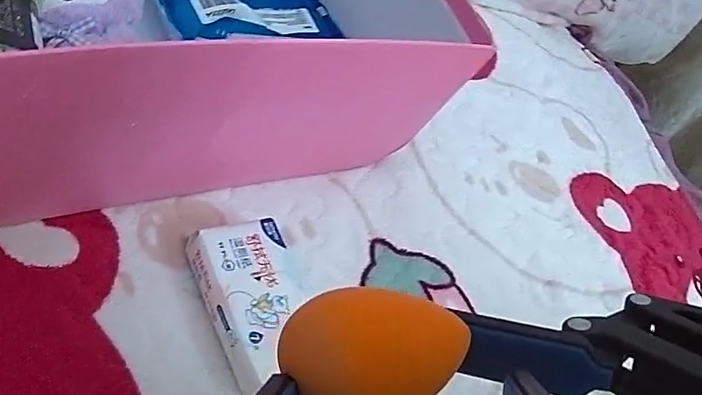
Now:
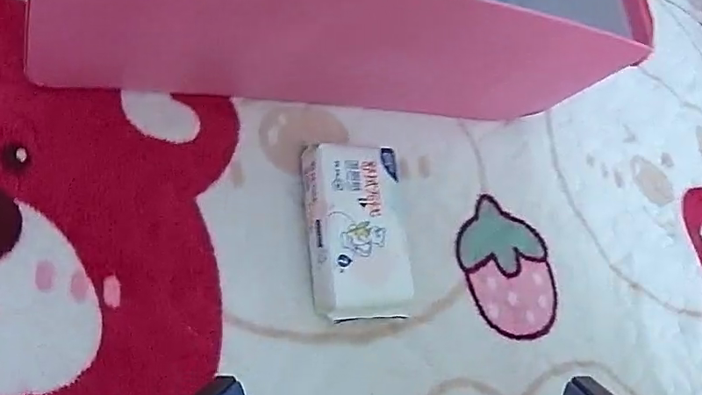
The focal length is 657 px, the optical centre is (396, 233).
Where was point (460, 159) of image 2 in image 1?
[340, 211]
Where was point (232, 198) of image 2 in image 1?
[129, 307]
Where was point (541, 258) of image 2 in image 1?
[450, 283]
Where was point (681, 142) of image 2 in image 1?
[551, 137]
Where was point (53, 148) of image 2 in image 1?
out of view
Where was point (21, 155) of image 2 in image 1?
out of view
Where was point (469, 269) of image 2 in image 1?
hidden
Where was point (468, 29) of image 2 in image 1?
[310, 75]
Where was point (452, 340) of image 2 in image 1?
hidden
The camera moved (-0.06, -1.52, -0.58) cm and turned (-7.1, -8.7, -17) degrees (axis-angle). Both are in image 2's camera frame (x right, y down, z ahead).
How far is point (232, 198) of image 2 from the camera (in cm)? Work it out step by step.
Match in image 1: (129, 307)
Lens distortion: too large to triangulate
Depth ≈ 29.1 cm
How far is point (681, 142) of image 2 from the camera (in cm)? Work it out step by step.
Match in image 1: (551, 137)
Lens distortion: too large to triangulate
Depth ≈ 48.6 cm
